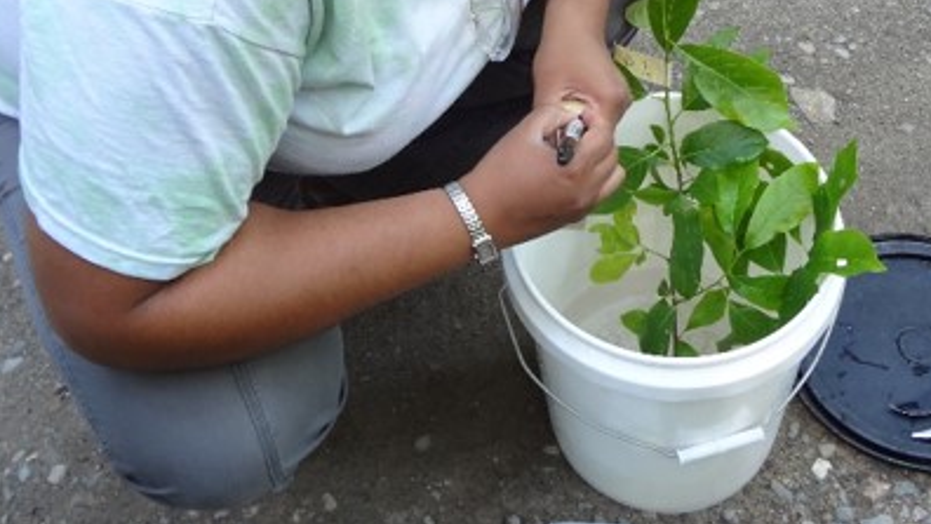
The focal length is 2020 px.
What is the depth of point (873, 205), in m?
2.311
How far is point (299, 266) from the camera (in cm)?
169.0
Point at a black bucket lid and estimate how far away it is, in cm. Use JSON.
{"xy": [922, 351], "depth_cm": 213.6}
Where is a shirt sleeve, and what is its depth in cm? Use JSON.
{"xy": [142, 128], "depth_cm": 156.3}
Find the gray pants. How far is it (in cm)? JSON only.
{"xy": [290, 381], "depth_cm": 186.5}
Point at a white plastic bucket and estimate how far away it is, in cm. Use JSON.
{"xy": [654, 395], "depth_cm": 179.3}
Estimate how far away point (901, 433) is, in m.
2.066
